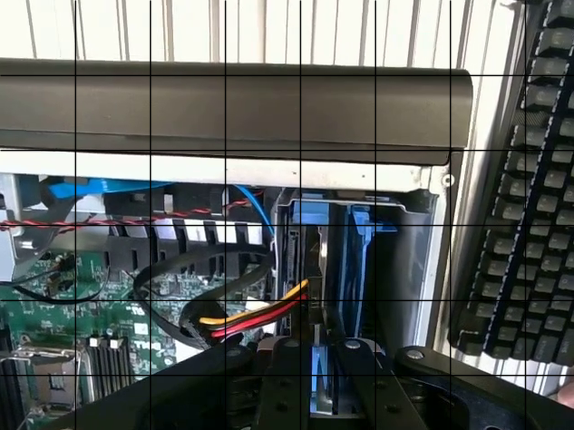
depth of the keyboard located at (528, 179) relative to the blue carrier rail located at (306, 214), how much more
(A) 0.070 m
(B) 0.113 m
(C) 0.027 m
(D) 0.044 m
(B)
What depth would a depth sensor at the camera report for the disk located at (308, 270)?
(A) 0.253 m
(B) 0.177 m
(B)
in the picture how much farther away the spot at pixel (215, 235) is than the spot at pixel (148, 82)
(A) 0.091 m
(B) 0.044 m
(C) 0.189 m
(A)
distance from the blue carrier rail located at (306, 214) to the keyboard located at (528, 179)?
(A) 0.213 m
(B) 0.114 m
(A)
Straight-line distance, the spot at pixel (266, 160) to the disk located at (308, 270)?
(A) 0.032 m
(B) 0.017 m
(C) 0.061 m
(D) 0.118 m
(C)
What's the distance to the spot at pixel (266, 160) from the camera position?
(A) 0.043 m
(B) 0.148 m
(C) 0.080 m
(B)
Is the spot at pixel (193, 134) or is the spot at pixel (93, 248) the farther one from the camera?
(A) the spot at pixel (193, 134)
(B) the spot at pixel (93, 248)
(B)
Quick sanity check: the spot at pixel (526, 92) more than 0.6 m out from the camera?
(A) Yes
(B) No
(B)
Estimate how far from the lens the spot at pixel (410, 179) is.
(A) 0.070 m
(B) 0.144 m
(B)
